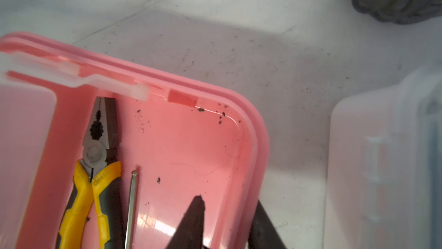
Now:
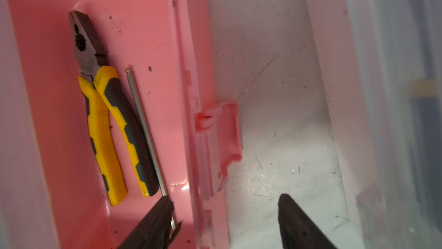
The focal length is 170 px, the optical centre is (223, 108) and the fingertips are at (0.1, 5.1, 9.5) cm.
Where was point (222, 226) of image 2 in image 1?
out of view
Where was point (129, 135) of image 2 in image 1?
out of view
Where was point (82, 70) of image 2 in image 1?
[84, 158]
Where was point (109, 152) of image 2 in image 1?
out of view
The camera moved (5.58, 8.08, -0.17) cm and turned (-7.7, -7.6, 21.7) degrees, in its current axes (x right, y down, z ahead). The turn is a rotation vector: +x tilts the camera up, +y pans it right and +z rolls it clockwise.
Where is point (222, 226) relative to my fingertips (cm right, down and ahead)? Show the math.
In image 1: out of view, so can't triangulate
Depth ≈ 15.2 cm
Right of the camera ≈ 0.0 cm
Down from the camera ≈ 9.9 cm
From the fingertips = (right, down, depth) − fingertips = (0.0, 9.9, 15.2) − (0.1, 5.1, 9.5) = (-0.1, 4.8, 5.7) cm
Between the fingers? no
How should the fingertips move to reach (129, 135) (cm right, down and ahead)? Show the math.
In image 1: out of view, so can't triangulate
Depth ≈ 15.4 cm
Right of the camera = (x − centre x) × depth ÷ focal length = (129 − 223) × 15.4 ÷ 170 = -8.5 cm
Down from the camera = (y − centre y) × depth ÷ focal length = (135 − 108) × 15.4 ÷ 170 = 2.4 cm
From the fingertips = (right, down, depth) − fingertips = (-8.5, 2.4, 15.4) − (0.1, 5.1, 9.5) = (-8.6, -2.7, 5.9) cm
Between the fingers? no
